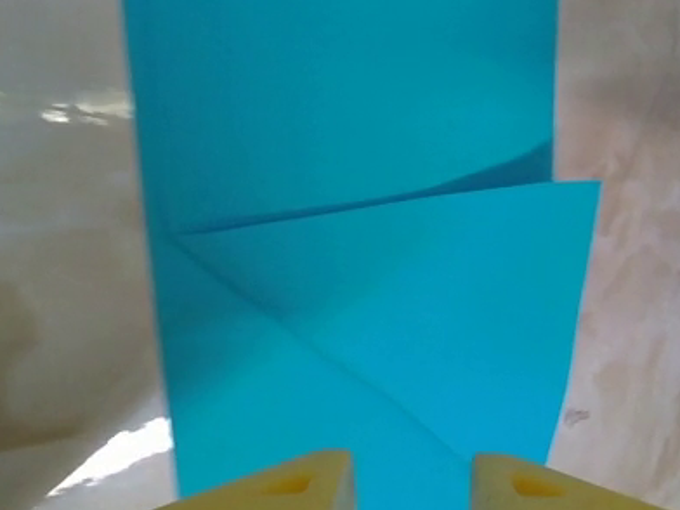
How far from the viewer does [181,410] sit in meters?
0.110

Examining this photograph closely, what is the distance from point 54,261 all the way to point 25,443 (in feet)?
0.082

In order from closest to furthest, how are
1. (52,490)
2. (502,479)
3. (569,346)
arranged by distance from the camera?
(502,479), (52,490), (569,346)

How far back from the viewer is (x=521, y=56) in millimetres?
142

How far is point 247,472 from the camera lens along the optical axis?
0.120 m

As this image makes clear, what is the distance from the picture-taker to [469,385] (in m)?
0.155

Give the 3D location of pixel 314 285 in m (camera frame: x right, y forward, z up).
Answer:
(-0.004, 0.121, -0.005)

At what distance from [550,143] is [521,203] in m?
0.017

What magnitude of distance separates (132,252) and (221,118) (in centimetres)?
2.3

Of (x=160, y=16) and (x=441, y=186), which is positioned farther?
(x=441, y=186)

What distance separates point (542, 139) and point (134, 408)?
0.339ft

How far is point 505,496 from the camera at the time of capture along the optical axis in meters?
0.075

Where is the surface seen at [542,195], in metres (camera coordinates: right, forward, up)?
(0.048, 0.158, 0.014)

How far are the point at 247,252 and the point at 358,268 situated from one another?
24 millimetres

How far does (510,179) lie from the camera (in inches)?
5.86

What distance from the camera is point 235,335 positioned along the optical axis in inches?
4.45

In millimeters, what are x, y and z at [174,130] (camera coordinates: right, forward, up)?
(-23, 99, 18)

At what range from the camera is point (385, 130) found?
123 mm

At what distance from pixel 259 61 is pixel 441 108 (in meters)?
0.041

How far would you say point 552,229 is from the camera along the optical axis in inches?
6.44

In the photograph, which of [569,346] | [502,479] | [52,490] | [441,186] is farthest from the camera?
[569,346]

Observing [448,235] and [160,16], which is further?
[448,235]
